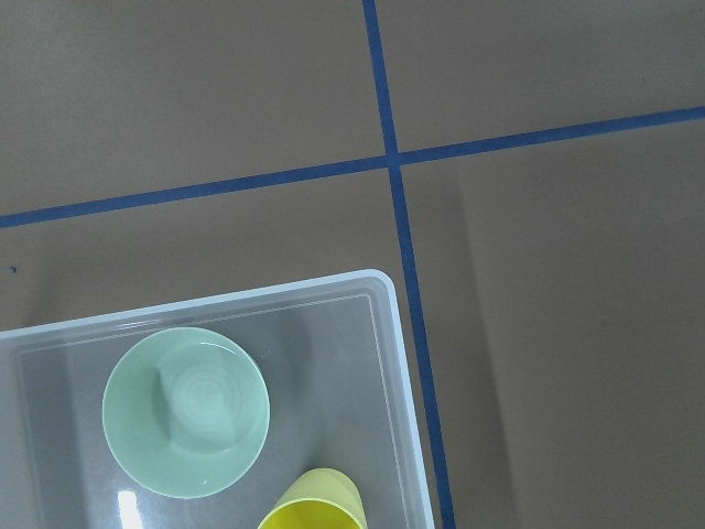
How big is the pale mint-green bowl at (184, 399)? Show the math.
Physical size ≈ 12.3 cm
Opposite edges: (186, 327), (186, 497)
Apparent size = 497 - 327 = 170 px
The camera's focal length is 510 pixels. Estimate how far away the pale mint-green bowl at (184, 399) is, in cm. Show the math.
Distance = focal length · physical size / apparent size = 510 · 12.3 / 170 = 36.9 cm
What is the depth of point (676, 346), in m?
0.39
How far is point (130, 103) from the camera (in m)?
0.41
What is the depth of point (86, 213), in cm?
41.1
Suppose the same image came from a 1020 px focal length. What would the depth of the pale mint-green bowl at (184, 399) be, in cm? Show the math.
Distance = focal length · physical size / apparent size = 1020 · 12.3 / 170 = 73.8 cm
